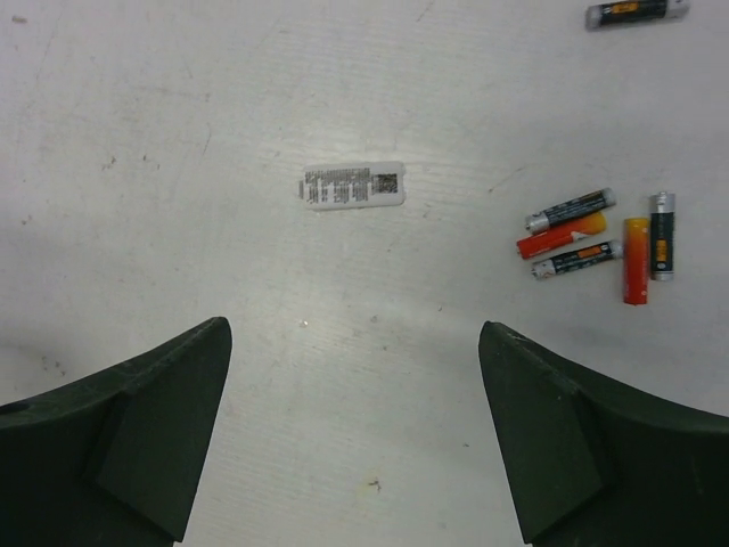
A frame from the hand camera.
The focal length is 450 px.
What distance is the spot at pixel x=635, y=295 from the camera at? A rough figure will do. 219mm
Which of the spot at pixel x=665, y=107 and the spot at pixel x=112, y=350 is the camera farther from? the spot at pixel x=112, y=350
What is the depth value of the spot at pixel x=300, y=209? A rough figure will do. 261mm
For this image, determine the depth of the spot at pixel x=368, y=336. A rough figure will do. 261mm
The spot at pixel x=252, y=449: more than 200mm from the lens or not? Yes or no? yes
